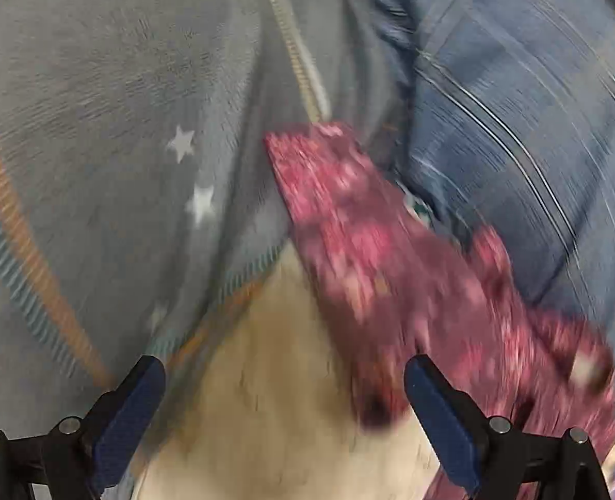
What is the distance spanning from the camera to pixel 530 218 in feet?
0.952

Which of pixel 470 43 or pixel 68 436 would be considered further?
pixel 470 43

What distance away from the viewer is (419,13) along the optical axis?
0.231 meters

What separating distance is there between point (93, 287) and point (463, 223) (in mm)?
339

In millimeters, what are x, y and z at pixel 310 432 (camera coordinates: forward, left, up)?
(158, -3, -102)

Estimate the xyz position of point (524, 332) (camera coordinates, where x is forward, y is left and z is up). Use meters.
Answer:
(0.248, -0.212, -0.075)

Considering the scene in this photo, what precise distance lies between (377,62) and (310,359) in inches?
10.65

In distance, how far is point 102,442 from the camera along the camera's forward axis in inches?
2.24

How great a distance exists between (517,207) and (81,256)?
373 millimetres

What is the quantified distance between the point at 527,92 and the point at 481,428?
323 mm

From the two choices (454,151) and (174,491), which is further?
(454,151)

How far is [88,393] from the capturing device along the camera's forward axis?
0.314 feet

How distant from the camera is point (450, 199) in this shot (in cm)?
31.5

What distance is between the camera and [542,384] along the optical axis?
239mm

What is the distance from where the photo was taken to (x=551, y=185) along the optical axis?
10.51 inches

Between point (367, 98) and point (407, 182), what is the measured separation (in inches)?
3.97

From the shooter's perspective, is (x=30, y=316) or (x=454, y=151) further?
(x=454, y=151)

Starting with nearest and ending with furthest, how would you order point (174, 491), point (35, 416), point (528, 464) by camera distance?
point (528, 464) < point (35, 416) < point (174, 491)

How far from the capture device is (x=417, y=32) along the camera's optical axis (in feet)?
0.793

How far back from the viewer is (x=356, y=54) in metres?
0.254

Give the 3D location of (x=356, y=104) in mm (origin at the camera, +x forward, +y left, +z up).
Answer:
(263, -45, 131)

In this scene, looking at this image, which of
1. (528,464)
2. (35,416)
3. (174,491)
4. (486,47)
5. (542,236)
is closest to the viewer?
(528,464)

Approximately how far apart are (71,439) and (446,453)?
104mm
